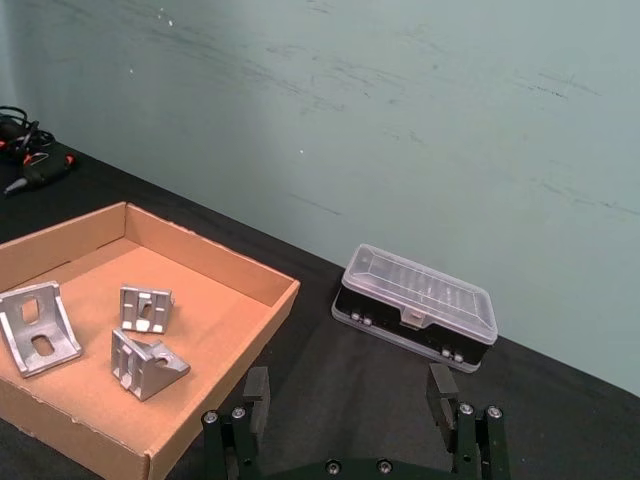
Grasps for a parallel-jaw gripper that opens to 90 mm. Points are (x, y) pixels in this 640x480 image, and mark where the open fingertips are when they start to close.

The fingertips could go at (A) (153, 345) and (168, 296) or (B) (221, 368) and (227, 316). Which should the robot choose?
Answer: A

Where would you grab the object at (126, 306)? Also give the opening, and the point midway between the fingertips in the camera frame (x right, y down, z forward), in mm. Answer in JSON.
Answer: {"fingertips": [[95, 298], [195, 325]], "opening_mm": 83, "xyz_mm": [-141, 58, 320]}

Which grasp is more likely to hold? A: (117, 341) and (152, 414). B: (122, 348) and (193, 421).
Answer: A

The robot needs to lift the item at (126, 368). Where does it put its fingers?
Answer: [[100, 354], [162, 401]]

